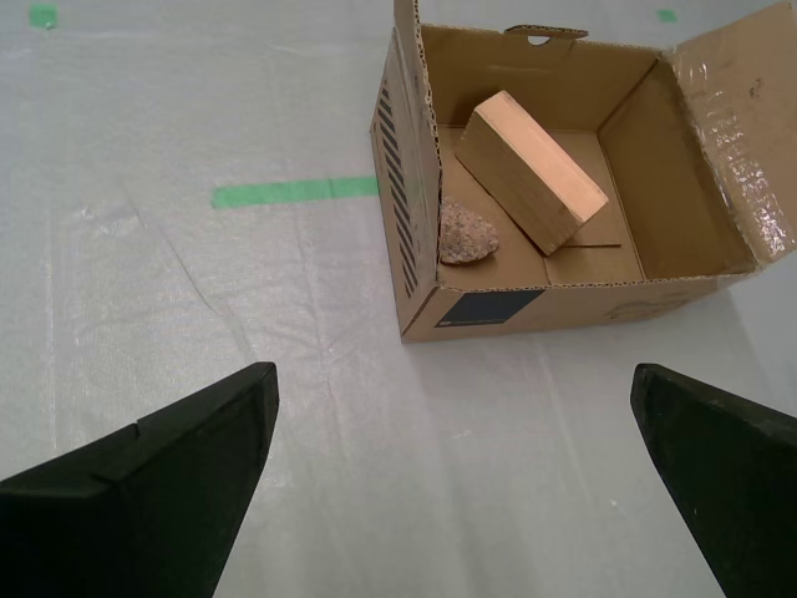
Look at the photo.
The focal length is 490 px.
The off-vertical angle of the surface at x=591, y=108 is 1 deg.
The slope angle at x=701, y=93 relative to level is 56 deg.
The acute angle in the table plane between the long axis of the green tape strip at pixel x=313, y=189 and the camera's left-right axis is 13 deg.
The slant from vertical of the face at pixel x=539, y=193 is 1 deg.
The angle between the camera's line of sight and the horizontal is 66 deg.
